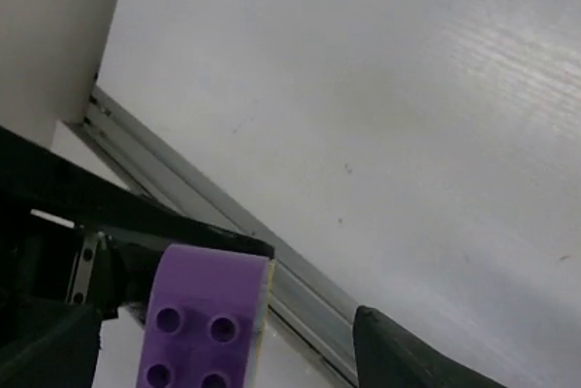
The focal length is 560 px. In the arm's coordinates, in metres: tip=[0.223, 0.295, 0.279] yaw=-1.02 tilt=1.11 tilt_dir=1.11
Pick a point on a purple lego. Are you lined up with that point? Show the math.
Purple lego: at (209, 294)
Spot straight below the gripper: (262, 314)
Offset right in the image ≈ -0.006 m
Offset up in the image ≈ 0.006 m
Image right, in the arm's axes = (cos(yaw), sin(yaw)) = (cos(-1.02), sin(-1.02)) = (0.523, -0.852)
Image up, in the arm's axes = (-sin(yaw), cos(yaw)) = (0.852, 0.523)
Move = offset right · image right + offset up · image up = -0.006 · (0.523, -0.852) + 0.006 · (0.852, 0.523) = (0.002, 0.008) m
New position = tip + move = (0.223, 0.295) + (0.002, 0.008) = (0.225, 0.303) m
Distance to move = √(0.002² + 0.008²) = 0.008 m
Lined up (within 0.02 m)? 0.008 < 0.02, so yes
